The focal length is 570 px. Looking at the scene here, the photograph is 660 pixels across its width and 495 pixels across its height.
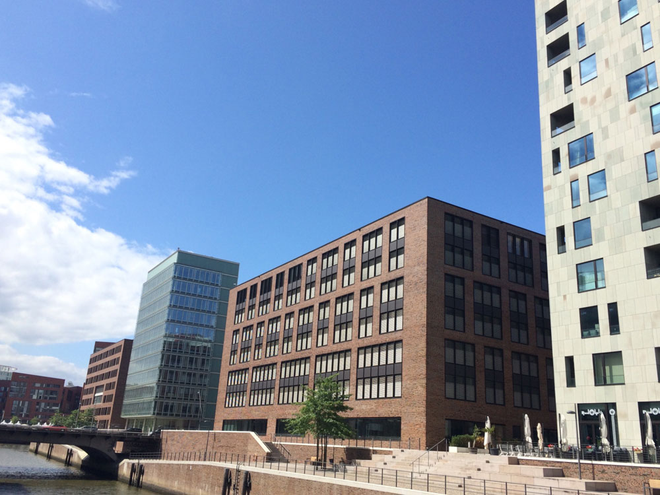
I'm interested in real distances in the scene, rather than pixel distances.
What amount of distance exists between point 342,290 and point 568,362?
2727 centimetres

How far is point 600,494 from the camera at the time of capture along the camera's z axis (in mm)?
25016

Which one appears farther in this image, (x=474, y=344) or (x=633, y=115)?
(x=474, y=344)

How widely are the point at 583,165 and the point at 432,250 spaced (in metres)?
15.4

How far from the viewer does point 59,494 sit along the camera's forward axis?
55.2 m

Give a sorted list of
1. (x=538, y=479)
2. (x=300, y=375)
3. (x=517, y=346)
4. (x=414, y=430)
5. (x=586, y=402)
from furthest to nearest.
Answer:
(x=300, y=375), (x=517, y=346), (x=414, y=430), (x=586, y=402), (x=538, y=479)

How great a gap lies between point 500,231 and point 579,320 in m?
19.8

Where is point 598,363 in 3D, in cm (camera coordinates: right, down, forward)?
(1733, 746, 3666)

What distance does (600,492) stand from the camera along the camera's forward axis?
2850 cm

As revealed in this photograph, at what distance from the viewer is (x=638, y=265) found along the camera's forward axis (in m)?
35.2

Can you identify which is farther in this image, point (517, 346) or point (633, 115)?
point (517, 346)

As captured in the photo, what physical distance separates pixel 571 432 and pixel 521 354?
18.2 m

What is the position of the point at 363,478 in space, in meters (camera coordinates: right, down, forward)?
(2.20, 14.90, 36.75)

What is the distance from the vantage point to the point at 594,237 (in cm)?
3841

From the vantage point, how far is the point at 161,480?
2414 inches

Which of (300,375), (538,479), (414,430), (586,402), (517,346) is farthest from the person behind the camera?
(300,375)

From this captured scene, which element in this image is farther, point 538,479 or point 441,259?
point 441,259

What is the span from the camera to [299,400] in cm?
6419

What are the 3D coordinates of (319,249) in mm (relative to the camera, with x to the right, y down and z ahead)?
(-1293, 274, 67562)

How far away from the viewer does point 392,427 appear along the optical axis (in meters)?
49.2

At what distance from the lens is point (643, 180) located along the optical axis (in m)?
35.8

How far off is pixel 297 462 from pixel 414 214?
27148 mm

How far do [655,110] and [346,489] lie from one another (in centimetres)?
3006
